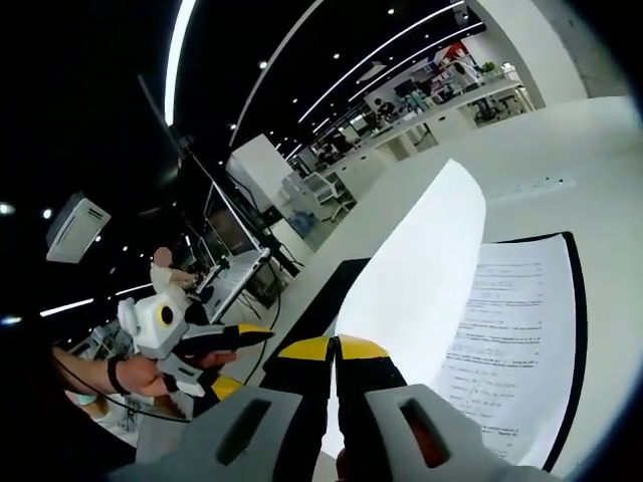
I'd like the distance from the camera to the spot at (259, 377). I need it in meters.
From where the picture was taken, the spot at (259, 377) is about 0.349m away.
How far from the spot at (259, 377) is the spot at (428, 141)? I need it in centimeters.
distance from the spot at (428, 141) to the spot at (259, 377) is roughly 431.2cm
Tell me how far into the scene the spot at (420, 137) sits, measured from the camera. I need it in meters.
From where the picture was taken, the spot at (420, 137) is about 3.401m away.
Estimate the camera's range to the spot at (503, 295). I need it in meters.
Along the camera's viewing axis, the spot at (503, 295) is 0.170m out.
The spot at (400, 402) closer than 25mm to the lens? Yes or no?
No
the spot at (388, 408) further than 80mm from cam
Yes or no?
No
